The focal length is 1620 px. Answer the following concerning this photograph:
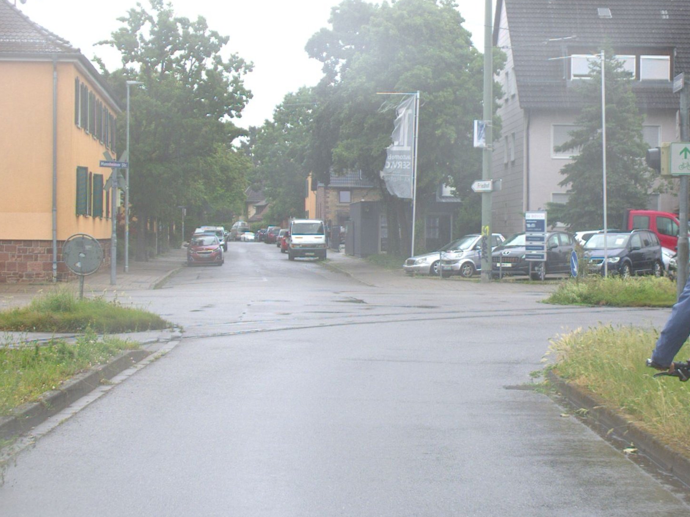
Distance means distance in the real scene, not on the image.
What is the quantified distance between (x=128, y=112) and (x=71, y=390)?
52252 mm

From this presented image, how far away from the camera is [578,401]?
15813 millimetres

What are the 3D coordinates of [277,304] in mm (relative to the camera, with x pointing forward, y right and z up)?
(33480, -1394, -941)

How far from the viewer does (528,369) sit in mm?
19735

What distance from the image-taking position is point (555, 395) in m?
16.4

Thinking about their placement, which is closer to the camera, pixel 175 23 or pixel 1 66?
pixel 1 66

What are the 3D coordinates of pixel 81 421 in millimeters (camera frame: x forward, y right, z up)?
(13077, -2121, -1307)

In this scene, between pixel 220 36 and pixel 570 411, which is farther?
pixel 220 36

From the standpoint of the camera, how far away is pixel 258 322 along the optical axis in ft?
88.1

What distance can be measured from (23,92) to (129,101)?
1558 centimetres

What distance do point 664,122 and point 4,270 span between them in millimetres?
32153

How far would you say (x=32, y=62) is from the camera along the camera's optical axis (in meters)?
47.9

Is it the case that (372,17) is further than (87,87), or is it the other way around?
(372,17)

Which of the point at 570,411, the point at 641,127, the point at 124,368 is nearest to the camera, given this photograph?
the point at 570,411

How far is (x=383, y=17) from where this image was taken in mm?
71403

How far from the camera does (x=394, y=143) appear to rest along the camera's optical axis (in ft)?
215

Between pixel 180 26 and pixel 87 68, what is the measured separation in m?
24.7

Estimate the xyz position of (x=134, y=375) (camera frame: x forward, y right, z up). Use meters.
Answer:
(17.05, -2.20, -1.21)

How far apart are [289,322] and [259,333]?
2.66m

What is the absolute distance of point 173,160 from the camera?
7441cm

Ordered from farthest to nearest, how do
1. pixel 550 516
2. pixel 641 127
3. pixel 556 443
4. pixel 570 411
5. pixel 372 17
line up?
pixel 372 17
pixel 641 127
pixel 570 411
pixel 556 443
pixel 550 516

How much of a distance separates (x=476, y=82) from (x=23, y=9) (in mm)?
21682

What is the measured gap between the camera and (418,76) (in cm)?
6421
